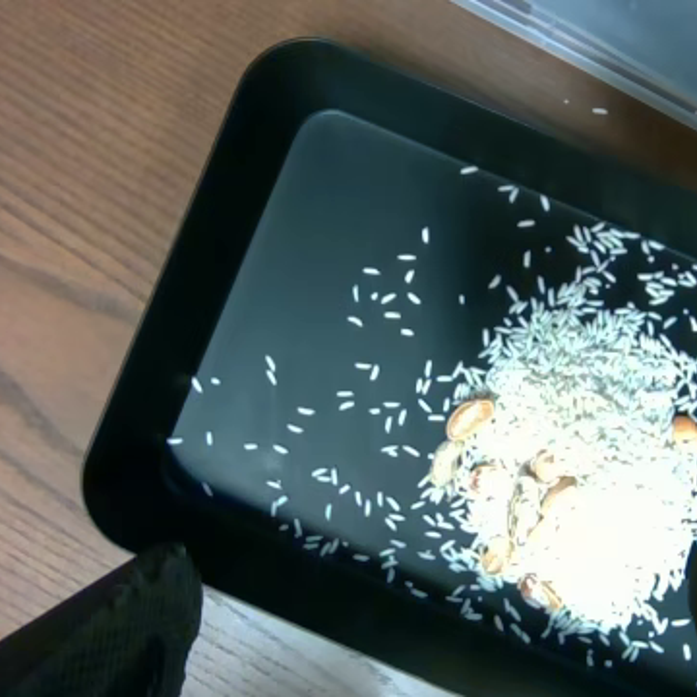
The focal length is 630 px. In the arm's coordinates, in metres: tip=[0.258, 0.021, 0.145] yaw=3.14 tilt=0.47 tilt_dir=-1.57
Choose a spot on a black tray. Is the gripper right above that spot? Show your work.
Black tray: pixel (347, 144)
Where the gripper would land: (433, 438)
Offset right in the image ≈ -0.035 m
Offset up in the image ≈ 0.116 m
Image right, in the arm's axes = (cos(yaw), sin(yaw)) = (cos(3.14), sin(3.14)) = (-1.000, 0.002)
Image up, in the arm's axes = (-sin(yaw), cos(yaw)) = (-0.002, -1.000)
Move = offset right · image right + offset up · image up = -0.035 · (-1.000, 0.002) + 0.116 · (-0.002, -1.000) = (0.035, -0.116) m
New position = tip + move = (0.258, 0.021) + (0.035, -0.116) = (0.293, -0.095) m
Distance to move = √(0.035² + (-0.116)²) = 0.121 m
Lined up (within 0.02 m)? 0.121 ≥ 0.02, so no
